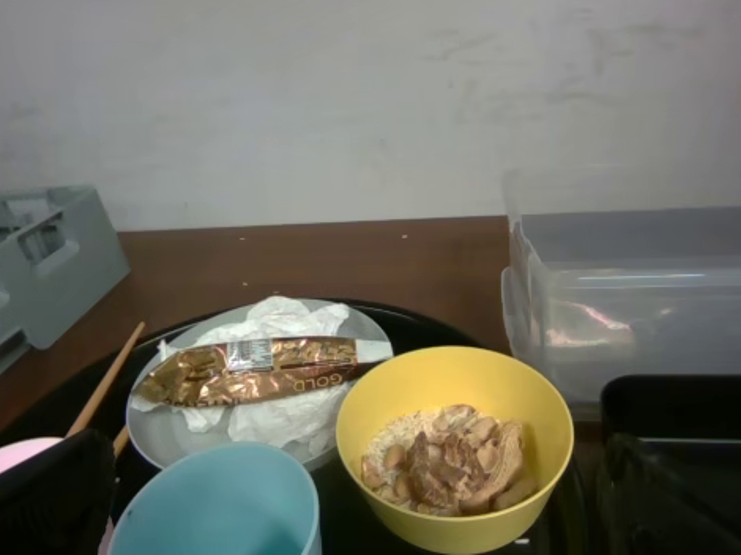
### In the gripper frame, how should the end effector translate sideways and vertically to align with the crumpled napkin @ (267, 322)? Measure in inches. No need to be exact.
Left by 3 inches; down by 6 inches

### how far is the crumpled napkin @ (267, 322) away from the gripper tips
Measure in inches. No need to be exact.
Approx. 13 inches

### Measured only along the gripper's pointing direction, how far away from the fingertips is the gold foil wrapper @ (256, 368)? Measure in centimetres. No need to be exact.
Approx. 21 centimetres

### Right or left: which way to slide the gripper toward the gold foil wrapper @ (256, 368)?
Left

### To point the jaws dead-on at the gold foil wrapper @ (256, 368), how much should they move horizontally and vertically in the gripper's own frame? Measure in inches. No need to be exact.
Left by 3 inches; down by 5 inches

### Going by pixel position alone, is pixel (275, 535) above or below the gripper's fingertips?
Below

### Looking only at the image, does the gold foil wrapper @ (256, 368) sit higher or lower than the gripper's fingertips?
Higher

